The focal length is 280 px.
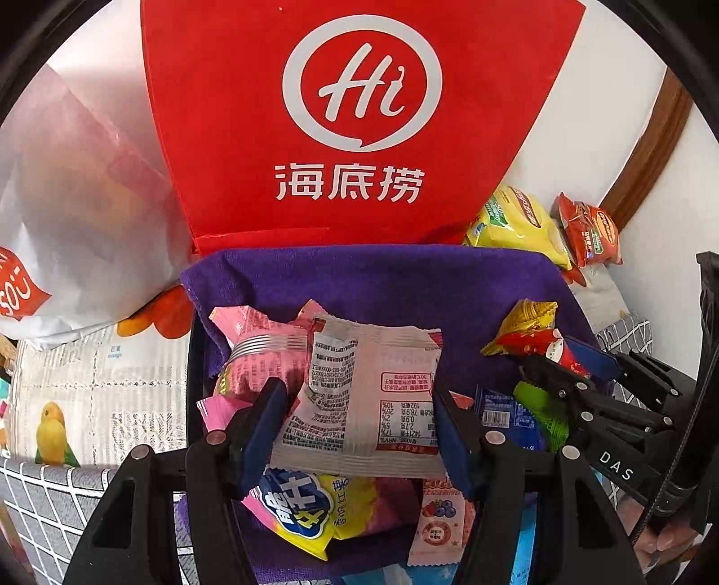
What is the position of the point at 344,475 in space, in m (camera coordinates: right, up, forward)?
(-0.004, -0.060, 0.090)

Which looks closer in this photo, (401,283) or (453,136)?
(453,136)

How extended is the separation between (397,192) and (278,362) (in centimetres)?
13.0

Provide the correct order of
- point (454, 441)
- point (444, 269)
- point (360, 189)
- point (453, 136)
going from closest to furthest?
point (454, 441), point (453, 136), point (360, 189), point (444, 269)

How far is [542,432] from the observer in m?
0.147

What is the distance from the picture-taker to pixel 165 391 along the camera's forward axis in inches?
6.30

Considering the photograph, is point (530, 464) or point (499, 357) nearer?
point (530, 464)

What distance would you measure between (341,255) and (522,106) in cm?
16.8

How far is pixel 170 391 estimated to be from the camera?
16.1 centimetres

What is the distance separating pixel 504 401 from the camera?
171 mm

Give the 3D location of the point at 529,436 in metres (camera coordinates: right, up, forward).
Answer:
(0.123, -0.087, 0.152)

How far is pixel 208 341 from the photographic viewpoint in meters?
0.158

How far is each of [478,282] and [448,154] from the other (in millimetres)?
131

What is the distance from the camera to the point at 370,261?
0.210 meters

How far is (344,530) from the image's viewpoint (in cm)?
9.2

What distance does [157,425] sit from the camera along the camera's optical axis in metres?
0.146

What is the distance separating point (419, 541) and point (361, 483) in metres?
0.053
